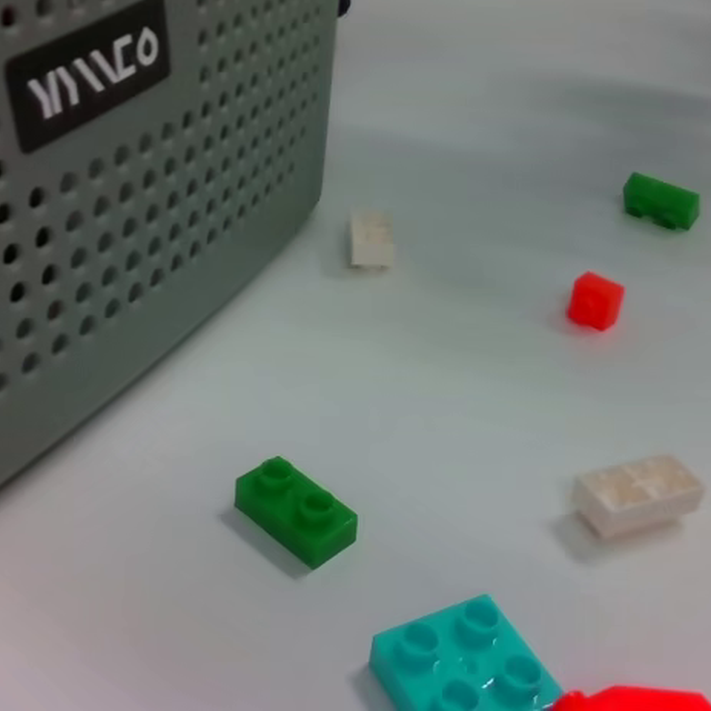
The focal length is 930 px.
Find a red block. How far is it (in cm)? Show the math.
Position in the image: (595, 303)
Endpoints: (588, 326), (602, 276)
Apparent size = sqrt((602 - 588)^2 + (326 - 276)^2) = 52 px
Real size ≈ 1.9 cm
Depth = focal length * real size / apparent size = 930 * 1.9 / 52 = 34.0 cm
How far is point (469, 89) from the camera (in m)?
0.558
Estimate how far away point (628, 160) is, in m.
0.484
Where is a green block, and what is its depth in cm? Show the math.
Position in the image: (278, 496)
Endpoints: (248, 473), (343, 548)
Apparent size = sqrt((343 - 248)^2 + (548 - 473)^2) = 121 px
Real size ≈ 3.3 cm
Depth = focal length * real size / apparent size = 930 * 3.3 / 121 = 25.4 cm
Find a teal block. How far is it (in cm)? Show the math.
Position in the image: (458, 658)
Endpoints: (372, 653), (532, 653)
Apparent size = 532 - 372 = 160 px
Real size ≈ 3.6 cm
Depth = focal length * real size / apparent size = 930 * 3.6 / 160 = 20.9 cm
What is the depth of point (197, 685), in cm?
21.0
